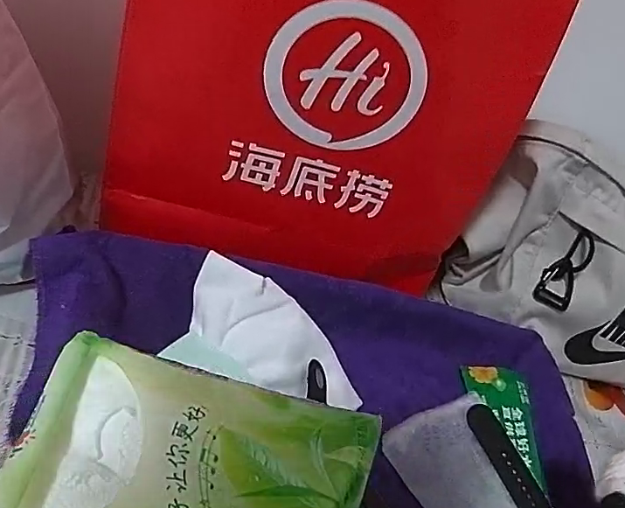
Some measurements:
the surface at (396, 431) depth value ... 11.7 inches
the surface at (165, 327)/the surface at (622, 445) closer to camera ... the surface at (165, 327)
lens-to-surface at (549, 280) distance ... 14.8 inches
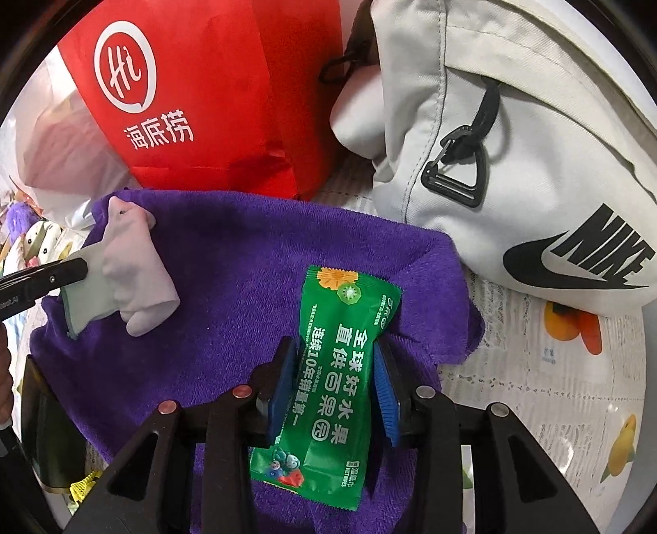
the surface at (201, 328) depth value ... 5.9 inches
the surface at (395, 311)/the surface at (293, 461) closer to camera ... the surface at (293, 461)
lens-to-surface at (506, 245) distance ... 4.5 inches
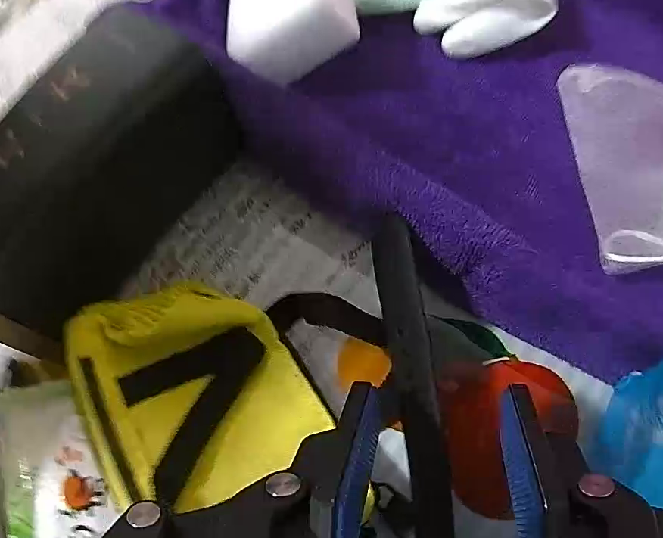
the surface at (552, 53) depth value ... 7.4 inches
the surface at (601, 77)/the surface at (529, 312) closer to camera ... the surface at (529, 312)
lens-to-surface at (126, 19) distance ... 6.0 inches
